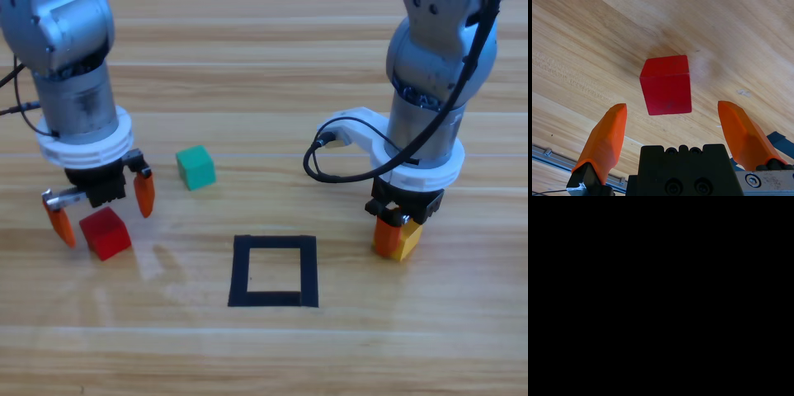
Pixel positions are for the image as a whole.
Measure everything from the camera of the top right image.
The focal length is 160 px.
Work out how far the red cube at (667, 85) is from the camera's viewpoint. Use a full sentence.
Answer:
The camera is separated from the red cube at (667, 85) by 0.127 m.
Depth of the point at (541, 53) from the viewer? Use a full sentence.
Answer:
Measured from the camera, the point at (541, 53) is 0.163 m away.
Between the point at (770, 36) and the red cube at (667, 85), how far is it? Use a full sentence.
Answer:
A string stretched from the red cube at (667, 85) to the point at (770, 36) would measure 0.101 m.
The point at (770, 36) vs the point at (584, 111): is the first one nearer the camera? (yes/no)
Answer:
yes
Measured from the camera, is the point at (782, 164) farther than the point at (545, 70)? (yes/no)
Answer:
no
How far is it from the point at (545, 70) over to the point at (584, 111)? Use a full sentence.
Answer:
The 3D distance between the point at (545, 70) and the point at (584, 111) comes to 0.064 m.
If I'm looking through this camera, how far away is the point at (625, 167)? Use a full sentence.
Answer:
From where the picture was taken, the point at (625, 167) is about 0.276 m away.
